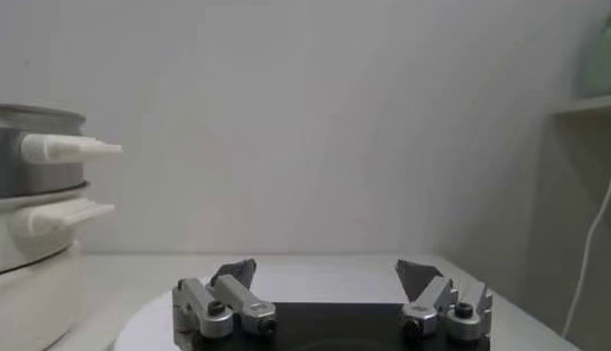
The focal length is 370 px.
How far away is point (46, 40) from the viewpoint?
0.628 meters

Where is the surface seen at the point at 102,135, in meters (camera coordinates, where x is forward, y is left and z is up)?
(0.645, 0.351, 0.070)

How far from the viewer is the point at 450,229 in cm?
70.0

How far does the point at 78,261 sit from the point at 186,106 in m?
0.341

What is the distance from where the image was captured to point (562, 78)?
0.689 m

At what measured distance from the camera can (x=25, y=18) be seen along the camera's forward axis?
24.56 inches

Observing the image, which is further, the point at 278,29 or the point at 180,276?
the point at 278,29

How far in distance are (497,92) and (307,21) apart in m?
0.372

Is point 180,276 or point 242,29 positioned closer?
point 180,276

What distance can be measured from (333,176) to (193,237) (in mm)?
273

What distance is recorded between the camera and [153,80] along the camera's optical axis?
25.28 inches

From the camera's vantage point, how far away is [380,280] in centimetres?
54.9

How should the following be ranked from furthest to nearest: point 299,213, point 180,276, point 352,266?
1. point 299,213
2. point 352,266
3. point 180,276

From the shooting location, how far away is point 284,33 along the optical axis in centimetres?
64.9

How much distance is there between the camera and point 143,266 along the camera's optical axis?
0.589 metres

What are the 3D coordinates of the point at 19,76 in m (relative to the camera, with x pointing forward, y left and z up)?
(0.631, 0.481, 0.166)

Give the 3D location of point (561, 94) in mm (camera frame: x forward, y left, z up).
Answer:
(692, -481, 153)

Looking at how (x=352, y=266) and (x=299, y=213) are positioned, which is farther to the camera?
(x=299, y=213)

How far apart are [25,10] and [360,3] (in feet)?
1.848

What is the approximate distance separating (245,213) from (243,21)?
1.096 feet

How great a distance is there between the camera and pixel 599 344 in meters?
0.732

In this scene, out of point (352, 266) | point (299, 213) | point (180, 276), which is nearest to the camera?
point (180, 276)

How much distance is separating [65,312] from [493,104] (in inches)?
28.08
